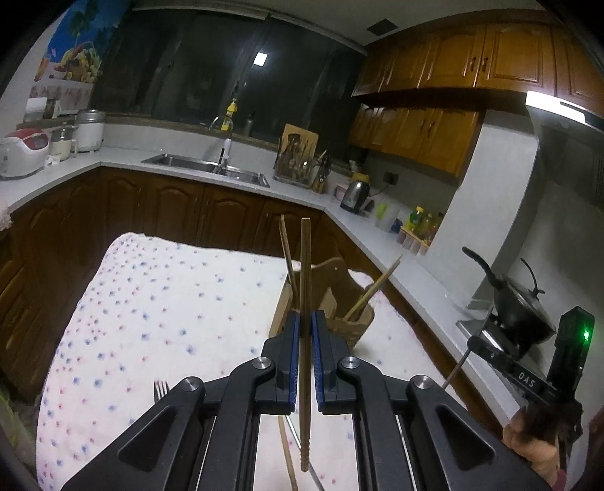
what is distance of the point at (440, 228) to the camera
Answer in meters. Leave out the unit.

1.020

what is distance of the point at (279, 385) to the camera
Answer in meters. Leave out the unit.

0.071

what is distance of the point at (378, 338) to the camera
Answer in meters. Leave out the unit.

0.517

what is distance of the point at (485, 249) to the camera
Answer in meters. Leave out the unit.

0.783

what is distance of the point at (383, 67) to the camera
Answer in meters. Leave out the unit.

1.214

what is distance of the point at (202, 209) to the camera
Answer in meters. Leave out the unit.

1.176

